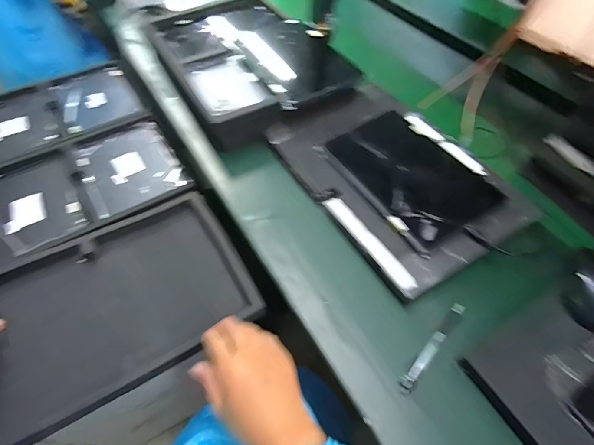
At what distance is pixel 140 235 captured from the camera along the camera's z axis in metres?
0.631

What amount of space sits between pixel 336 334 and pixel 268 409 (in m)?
0.130

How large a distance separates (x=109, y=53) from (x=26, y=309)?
0.886m

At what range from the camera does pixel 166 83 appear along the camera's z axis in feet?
2.440

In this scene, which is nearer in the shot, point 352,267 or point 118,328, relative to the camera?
point 352,267

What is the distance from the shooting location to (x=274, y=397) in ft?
1.151

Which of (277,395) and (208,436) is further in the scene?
(208,436)

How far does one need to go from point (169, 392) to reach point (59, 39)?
106.6 centimetres

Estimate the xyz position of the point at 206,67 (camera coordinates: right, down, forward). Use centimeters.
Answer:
(-18.2, -31.3, 68.2)

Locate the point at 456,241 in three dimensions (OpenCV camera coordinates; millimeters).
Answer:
(219, 27, 465)

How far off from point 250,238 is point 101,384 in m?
0.285

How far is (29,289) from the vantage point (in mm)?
573

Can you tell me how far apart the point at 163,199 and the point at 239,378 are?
0.419m

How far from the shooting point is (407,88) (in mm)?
1028

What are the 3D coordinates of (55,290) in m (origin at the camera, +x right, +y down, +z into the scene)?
(-0.415, 0.118, 0.578)

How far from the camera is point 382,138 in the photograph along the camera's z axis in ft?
1.841

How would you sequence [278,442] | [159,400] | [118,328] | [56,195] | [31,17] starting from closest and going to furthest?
[278,442], [118,328], [56,195], [159,400], [31,17]

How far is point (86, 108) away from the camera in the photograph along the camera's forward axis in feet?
2.760

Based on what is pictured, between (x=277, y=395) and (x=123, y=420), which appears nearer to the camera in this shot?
(x=277, y=395)

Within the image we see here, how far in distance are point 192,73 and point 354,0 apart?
64.3 centimetres

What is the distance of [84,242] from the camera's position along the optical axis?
1.978ft

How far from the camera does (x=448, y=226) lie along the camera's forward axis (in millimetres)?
475

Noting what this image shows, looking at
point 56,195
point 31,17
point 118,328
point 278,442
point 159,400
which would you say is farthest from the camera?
point 31,17
